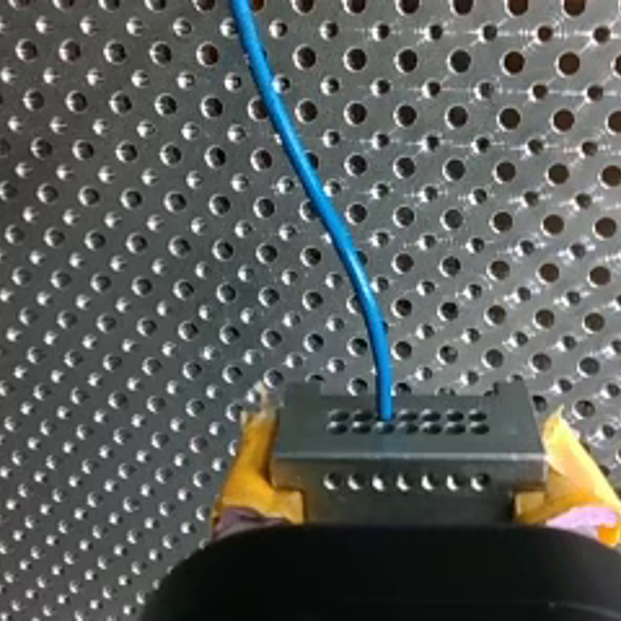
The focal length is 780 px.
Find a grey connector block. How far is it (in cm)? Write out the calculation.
Pixel: (433, 467)
Opposite edges: (272, 454), (544, 454)
Apparent size = 544 - 272 = 272 px
Physical size ≈ 4.4 cm
Distance = focal length * physical size / apparent size = 780 * 4.4 / 272 = 12.6 cm
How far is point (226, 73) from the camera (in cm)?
31.2
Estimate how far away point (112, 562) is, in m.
0.423
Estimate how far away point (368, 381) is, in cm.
35.2
